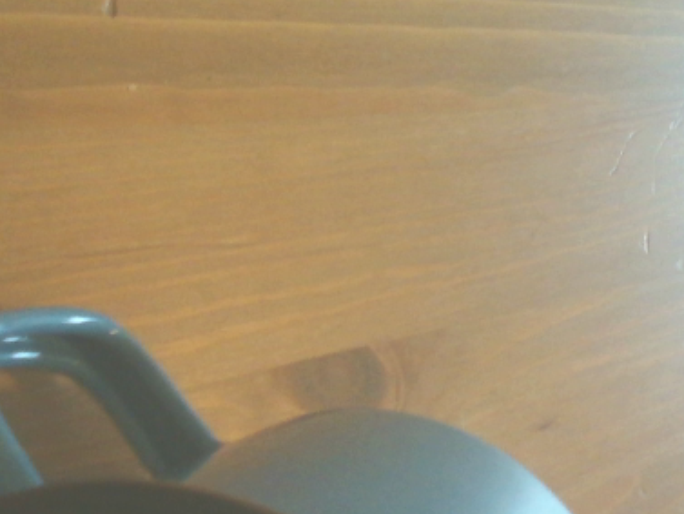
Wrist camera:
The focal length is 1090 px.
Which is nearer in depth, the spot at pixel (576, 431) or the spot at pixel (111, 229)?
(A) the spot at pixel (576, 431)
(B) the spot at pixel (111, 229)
B
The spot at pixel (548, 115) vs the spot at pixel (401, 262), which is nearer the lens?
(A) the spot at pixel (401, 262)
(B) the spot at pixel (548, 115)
A
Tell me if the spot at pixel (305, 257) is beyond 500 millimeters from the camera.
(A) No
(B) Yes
A
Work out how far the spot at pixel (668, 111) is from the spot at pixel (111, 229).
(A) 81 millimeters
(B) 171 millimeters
B
